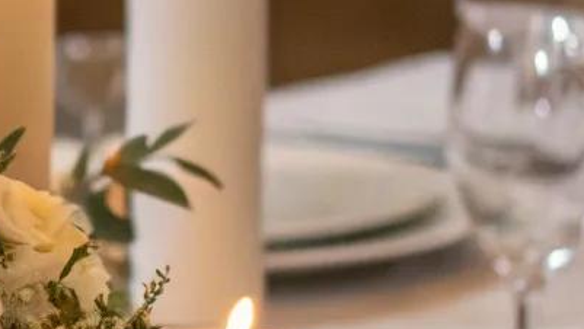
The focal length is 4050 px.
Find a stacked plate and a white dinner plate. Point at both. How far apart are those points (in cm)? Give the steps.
Stacked plate: pixel (353, 210), depth ≈ 203.5 cm
White dinner plate: pixel (377, 243), depth ≈ 199.3 cm
Difference in the image plane ≈ 1.8 cm
Depth difference = 203.5 - 199.3 = 4.2 cm
Total distance = √(difference in the image plane² + depth difference²) = √(1.8² + 4.2²) = 4.6 cm
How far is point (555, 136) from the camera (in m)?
1.709
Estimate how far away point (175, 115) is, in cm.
167.9
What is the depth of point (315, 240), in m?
1.987
